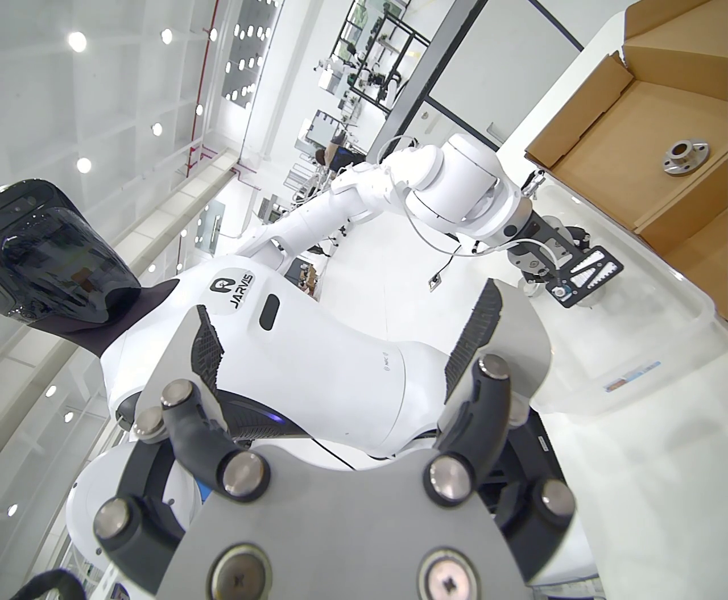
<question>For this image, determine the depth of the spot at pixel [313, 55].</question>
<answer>391.3 centimeters.</answer>
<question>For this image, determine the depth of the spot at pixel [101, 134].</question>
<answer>313.3 centimeters.</answer>
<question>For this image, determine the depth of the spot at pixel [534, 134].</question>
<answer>63.1 centimeters.</answer>
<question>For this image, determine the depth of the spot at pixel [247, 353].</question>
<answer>35.4 centimeters.</answer>
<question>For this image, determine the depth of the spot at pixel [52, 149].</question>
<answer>268.5 centimeters.</answer>
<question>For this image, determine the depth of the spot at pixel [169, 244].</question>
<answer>455.2 centimeters.</answer>
